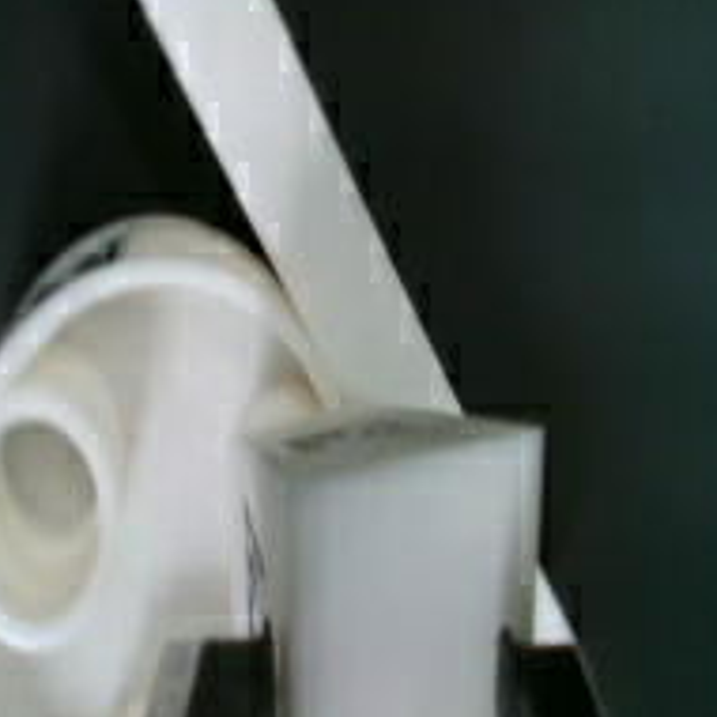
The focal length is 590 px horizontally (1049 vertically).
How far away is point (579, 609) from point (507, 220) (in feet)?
0.25

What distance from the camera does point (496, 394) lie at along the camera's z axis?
17.8 centimetres

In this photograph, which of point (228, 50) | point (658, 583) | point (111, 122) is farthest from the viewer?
point (658, 583)

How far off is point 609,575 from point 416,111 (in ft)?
0.34

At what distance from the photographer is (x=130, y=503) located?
15.9 cm

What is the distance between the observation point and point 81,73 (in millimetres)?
148

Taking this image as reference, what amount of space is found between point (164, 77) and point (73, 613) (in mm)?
80

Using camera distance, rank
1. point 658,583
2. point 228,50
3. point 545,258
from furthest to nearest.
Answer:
point 658,583, point 545,258, point 228,50

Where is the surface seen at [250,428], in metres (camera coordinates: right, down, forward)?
(-0.029, 0.011, 0.159)

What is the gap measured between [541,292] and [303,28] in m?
0.08

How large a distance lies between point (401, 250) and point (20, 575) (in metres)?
0.11

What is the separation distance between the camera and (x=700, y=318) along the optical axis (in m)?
0.18

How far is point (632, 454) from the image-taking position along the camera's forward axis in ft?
0.62

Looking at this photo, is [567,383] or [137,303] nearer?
[137,303]

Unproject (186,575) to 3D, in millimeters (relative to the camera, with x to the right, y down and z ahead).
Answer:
(-48, 34, 164)

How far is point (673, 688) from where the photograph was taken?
204 mm

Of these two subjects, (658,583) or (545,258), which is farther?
(658,583)

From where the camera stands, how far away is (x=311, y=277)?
0.443 ft

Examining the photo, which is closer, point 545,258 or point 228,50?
point 228,50

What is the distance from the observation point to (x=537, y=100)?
16.7 centimetres

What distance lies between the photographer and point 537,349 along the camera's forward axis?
0.584 feet

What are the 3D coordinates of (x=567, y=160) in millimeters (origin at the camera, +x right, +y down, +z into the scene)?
(59, -32, 171)
